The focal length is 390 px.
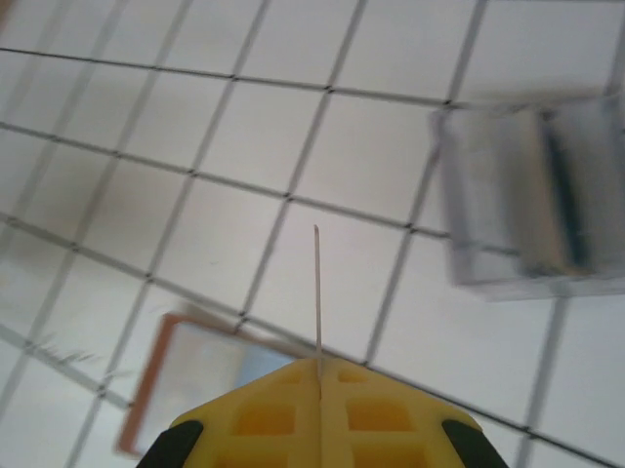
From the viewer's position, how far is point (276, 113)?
33.4 cm

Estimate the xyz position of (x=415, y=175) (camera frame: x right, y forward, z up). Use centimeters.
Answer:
(7.5, 28.1, 4.5)

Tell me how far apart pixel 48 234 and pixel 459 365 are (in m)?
0.395

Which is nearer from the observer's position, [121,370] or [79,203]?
[121,370]

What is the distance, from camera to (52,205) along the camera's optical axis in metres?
0.394

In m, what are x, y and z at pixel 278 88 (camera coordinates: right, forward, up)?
(-0.030, 0.341, 0.133)

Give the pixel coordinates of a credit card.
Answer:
(316, 292)

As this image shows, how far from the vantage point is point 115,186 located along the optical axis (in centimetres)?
37.2

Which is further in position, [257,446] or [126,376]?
[126,376]

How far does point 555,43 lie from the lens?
0.273 metres

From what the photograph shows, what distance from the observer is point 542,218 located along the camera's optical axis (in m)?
0.246

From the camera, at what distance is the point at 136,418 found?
27.8 cm

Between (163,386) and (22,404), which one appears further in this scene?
(22,404)

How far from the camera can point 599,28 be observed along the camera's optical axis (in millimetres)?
266

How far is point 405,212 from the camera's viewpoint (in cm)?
27.6

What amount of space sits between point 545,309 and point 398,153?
0.470ft

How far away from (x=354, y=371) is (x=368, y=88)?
277 mm

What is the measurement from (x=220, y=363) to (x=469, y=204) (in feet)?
0.683
